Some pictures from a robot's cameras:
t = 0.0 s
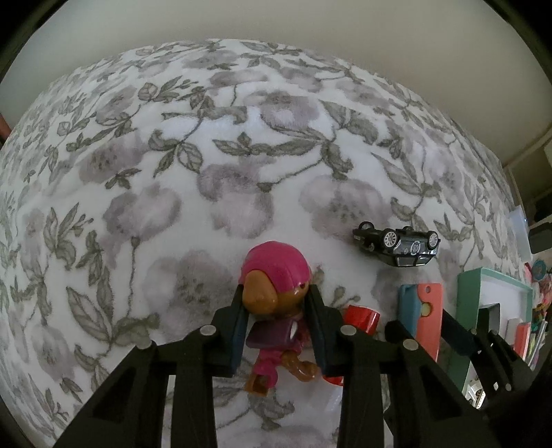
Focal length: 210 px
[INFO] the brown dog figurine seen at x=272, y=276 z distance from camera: 9.9 centimetres
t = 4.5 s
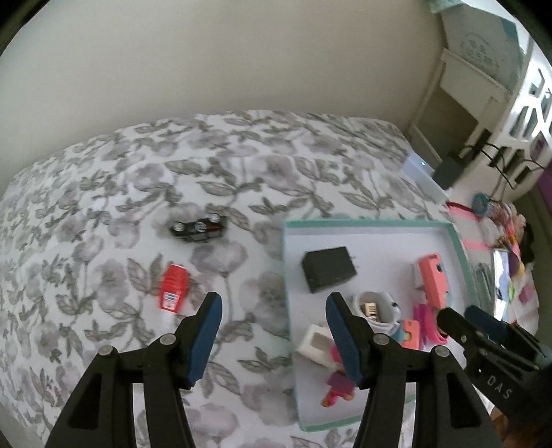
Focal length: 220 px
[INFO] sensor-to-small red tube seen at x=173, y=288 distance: 21.5 centimetres
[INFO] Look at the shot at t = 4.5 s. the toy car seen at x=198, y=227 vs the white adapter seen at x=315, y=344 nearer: the white adapter
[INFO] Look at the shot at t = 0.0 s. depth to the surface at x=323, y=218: 15.1 centimetres
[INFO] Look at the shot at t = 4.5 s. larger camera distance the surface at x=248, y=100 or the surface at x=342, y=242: the surface at x=248, y=100
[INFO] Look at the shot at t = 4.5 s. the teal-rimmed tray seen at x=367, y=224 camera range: 27.5 centimetres
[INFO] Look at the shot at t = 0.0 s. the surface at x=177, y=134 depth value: 15.1 centimetres
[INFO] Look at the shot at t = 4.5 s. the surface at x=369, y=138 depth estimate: 43.2 centimetres
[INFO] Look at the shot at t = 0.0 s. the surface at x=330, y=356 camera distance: 6.8 centimetres
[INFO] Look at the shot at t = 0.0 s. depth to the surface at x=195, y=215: 13.9 centimetres
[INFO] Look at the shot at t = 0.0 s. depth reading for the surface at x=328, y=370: 6.5 centimetres
